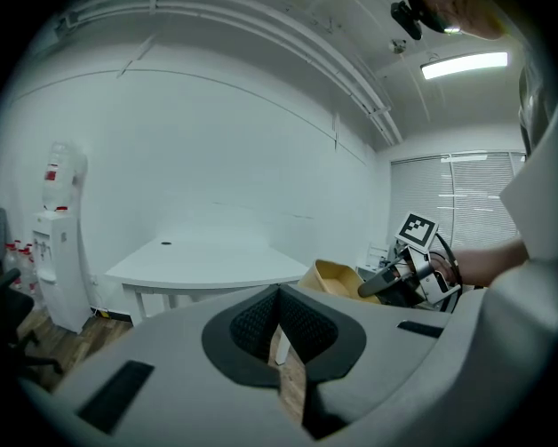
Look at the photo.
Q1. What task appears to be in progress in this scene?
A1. A person appears to be operating a hand-held gripper device near an open bin on a table.

Q2. distance camera the surface at (183, 192)
I need it in cm. Leave out the unit.
A2. 85.5

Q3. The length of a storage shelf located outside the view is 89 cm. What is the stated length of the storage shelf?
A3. 89 cm

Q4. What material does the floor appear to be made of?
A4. The floor appears to be made of wood or a wood-look material.

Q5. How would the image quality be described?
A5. Wide-angle fisheye distortion with dark corners

Q6. I need to know if the surface at (358, 262) is closer than 500 centimeters to the camera. Return a boolean.
A6. true

Q7. The container at (342, 281) is how far from the camera in cm? Leave out the unit.
A7. 26.2

